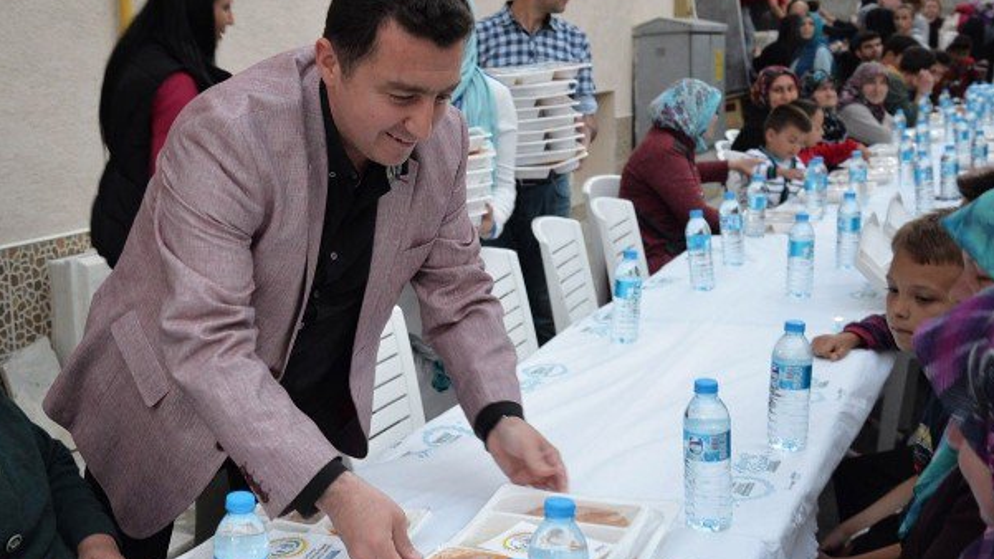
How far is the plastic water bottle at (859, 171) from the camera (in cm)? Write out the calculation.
Opposite edges: (856, 151), (864, 199)
Physical size ≈ 28.0 cm
Size in pixels = √((864 − 856)² + (199 − 151)²) = 49 px
Focal length ≈ 1100 px
Distance = focal length × physical size / size in pixels = 1100 × 28.0 / 49 = 628.6 cm
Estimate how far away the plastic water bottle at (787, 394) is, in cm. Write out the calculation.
Opposite edges: (795, 319), (784, 453)
Physical size ≈ 30.4 cm
Size in pixels = √((795 − 784)² + (453 − 319)²) = 134 px
Distance = focal length × physical size / size in pixels = 1100 × 30.4 / 134 = 249.6 cm
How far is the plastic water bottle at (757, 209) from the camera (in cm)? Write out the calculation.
Opposite edges: (756, 181), (756, 237)
Physical size ≈ 26.4 cm
Size in pixels = 237 − 181 = 56 px
Distance = focal length × physical size / size in pixels = 1100 × 26.4 / 56 = 518.6 cm
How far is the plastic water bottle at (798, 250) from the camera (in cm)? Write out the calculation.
Opposite edges: (803, 210), (798, 299)
Physical size ≈ 31.8 cm
Size in pixels = √((803 − 798)² + (299 − 210)²) = 89 px
Distance = focal length × physical size / size in pixels = 1100 × 31.8 / 89 = 393.0 cm
